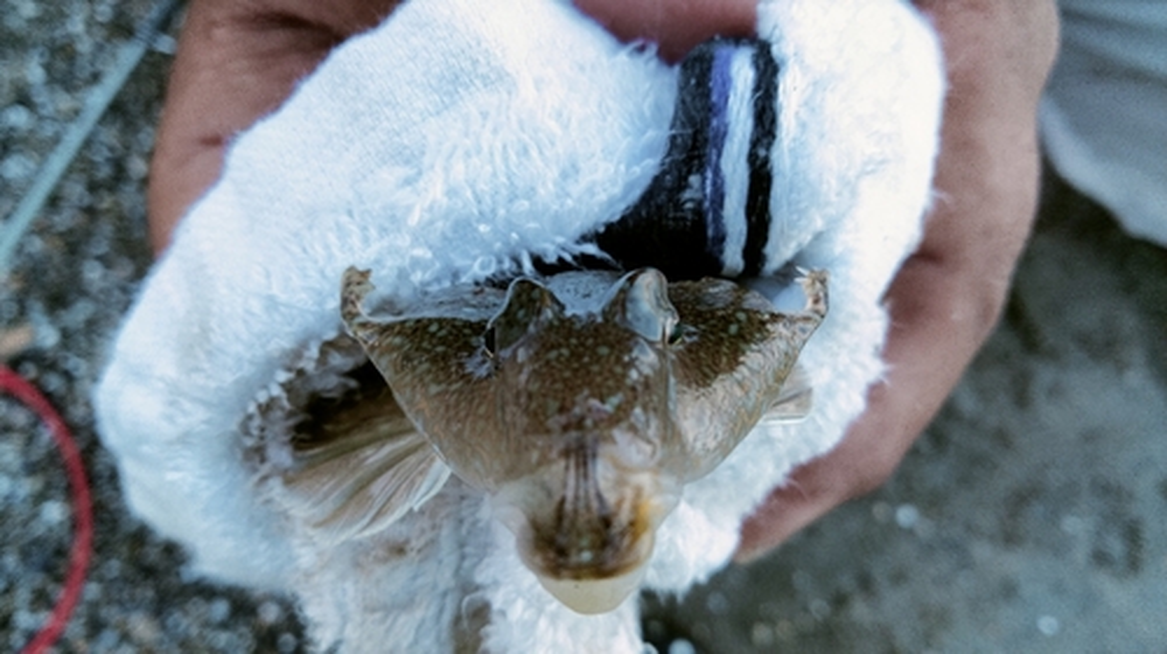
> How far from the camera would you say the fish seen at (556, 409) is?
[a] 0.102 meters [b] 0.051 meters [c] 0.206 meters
c
